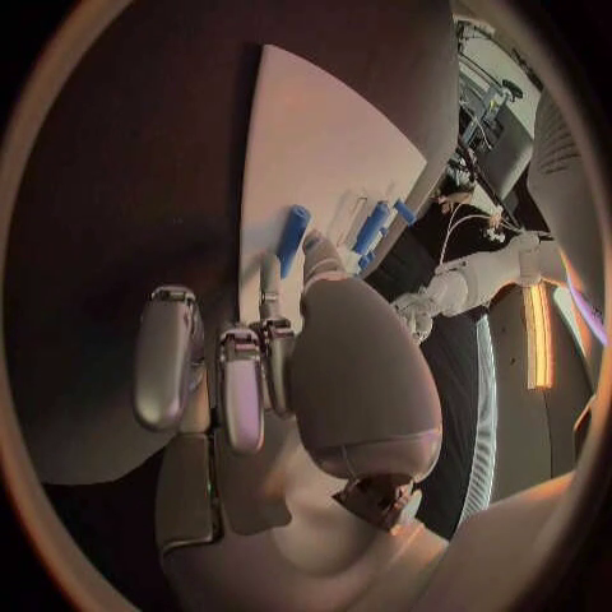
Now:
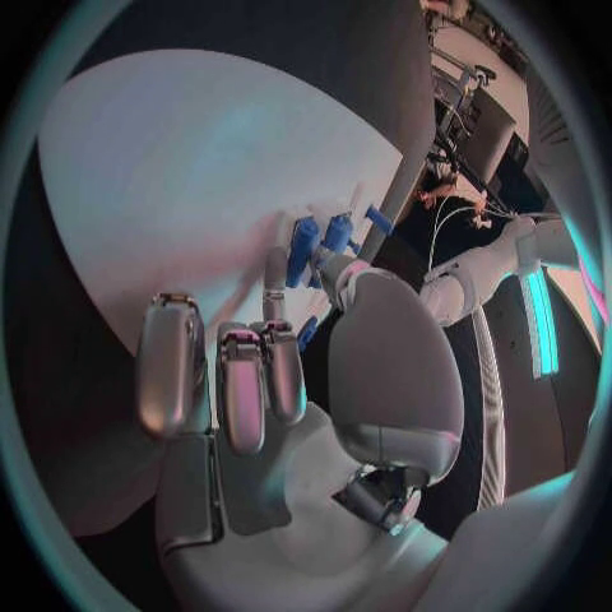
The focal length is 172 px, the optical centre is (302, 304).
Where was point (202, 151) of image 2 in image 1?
[327, 139]
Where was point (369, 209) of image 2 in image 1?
[397, 201]
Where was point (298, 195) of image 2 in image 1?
[359, 181]
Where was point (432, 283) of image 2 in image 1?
[441, 276]
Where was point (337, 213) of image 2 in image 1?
[379, 199]
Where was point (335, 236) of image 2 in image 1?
[377, 217]
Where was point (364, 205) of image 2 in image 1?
[394, 197]
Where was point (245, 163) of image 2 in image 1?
[341, 153]
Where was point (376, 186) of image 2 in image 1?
[404, 184]
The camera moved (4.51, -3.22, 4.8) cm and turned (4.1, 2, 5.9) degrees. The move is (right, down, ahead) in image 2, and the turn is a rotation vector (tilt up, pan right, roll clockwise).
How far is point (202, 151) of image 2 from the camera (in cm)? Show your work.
Match in image 1: (327, 139)
Lens distortion: too large to triangulate
Estimated depth ≈ 5.2 cm
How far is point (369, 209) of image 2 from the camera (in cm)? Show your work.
Match in image 1: (397, 201)
Lens distortion: too large to triangulate
Estimated depth ≈ 22.5 cm
